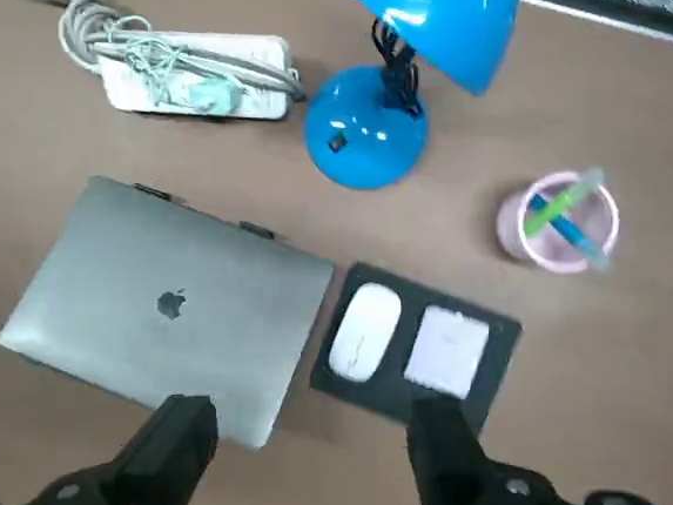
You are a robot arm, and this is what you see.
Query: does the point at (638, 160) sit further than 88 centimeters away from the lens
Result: nope
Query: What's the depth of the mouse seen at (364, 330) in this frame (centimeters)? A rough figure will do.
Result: 49
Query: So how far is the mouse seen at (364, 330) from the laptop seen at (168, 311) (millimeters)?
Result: 213
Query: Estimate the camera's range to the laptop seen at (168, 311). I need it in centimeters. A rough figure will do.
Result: 49
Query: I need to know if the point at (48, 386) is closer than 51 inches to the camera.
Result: yep
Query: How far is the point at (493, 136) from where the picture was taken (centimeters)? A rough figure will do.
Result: 50
